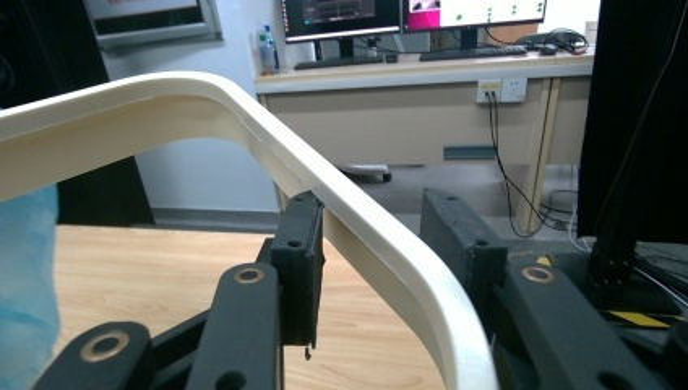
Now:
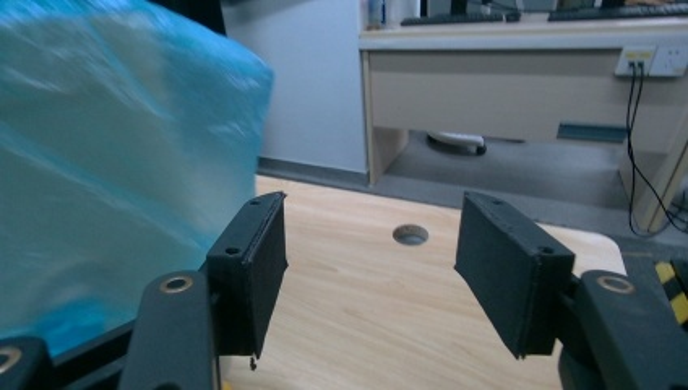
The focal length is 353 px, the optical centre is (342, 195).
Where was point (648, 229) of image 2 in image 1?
[527, 230]
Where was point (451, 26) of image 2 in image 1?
[341, 68]
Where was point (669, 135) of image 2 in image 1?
[526, 149]
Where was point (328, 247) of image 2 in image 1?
[209, 292]
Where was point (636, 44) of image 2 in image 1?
[487, 77]
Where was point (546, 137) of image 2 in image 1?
[435, 159]
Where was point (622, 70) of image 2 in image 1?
[481, 99]
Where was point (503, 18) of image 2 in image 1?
[384, 60]
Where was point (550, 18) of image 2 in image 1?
[421, 59]
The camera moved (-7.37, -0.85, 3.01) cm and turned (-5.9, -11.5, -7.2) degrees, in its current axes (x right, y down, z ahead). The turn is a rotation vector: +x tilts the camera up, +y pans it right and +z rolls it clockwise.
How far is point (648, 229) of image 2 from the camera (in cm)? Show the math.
Match in image 1: (527, 230)
Lens distortion: small
Corrected for the turn = (527, 230) rotated by (5.9, 11.5, 7.2) degrees = (622, 227)
Parallax in x = 622 - 648 = -26 px
Pixels from centre = 622 - 342 = 280 px
Depth = (focal length * move right - pixels from centre * move ahead) / parallax = (353 * (-7.37) - 280 * 3.01) / (-26) = (-2601.61 - 842.8) / (-26) = -3444.41 / (-26) = 132.5 cm
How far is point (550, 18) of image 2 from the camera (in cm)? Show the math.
Match in image 1: (421, 59)
Lens distortion: small
Corrected for the turn = (421, 59) rotated by (5.9, 11.5, 7.2) degrees = (527, 20)
Parallax in x = 527 - 550 = -23 px
Pixels from centre = 527 - 342 = 185 px
Depth = (focal length * move right - pixels from centre * move ahead) / parallax = (353 * (-7.37) - 185 * 3.01) / (-23) = (-2601.61 - 556.85) / (-23) = -3158.46 / (-23) = 137.3 cm
